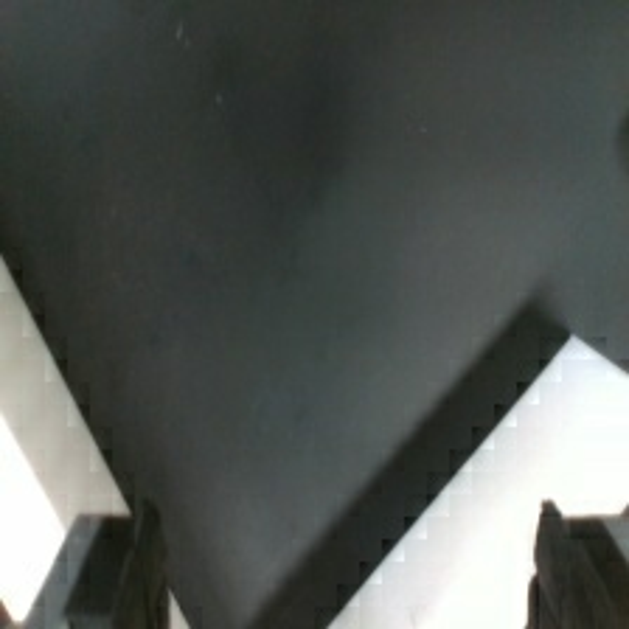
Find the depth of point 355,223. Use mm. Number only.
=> 149
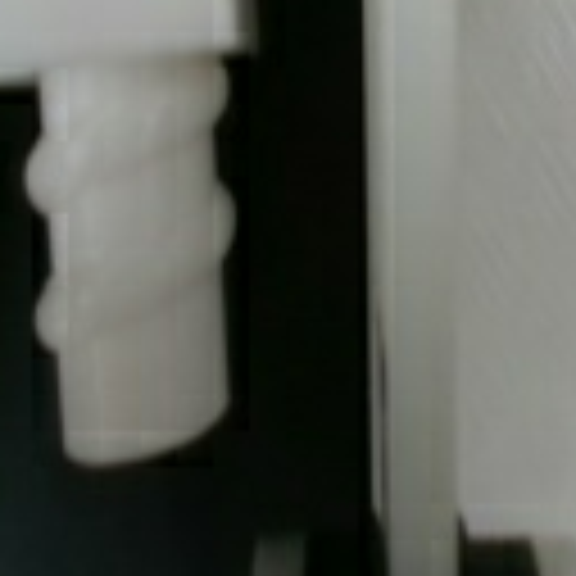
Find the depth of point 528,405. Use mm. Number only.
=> 86
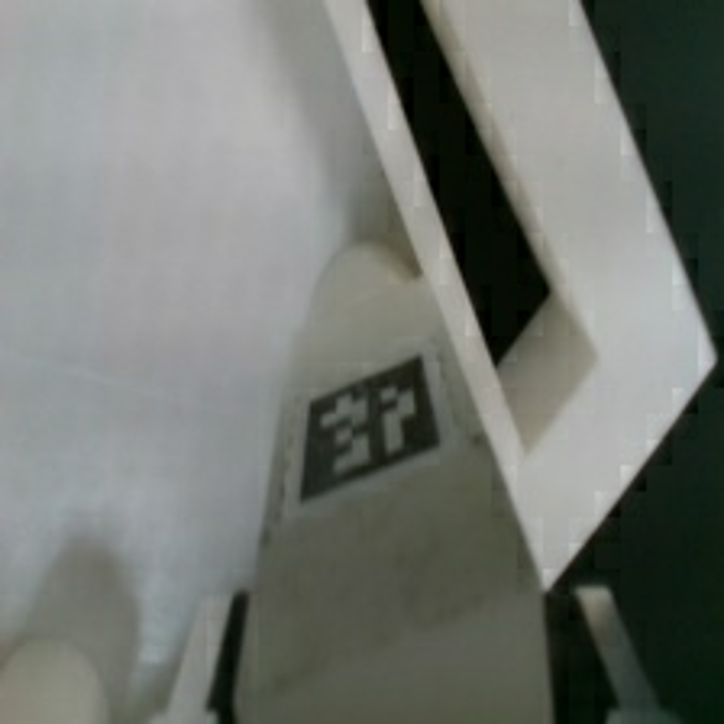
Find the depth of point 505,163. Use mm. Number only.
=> 106
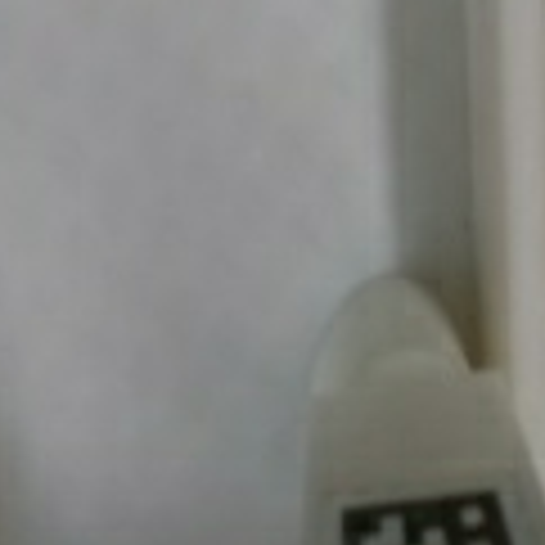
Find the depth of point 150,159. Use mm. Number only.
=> 139
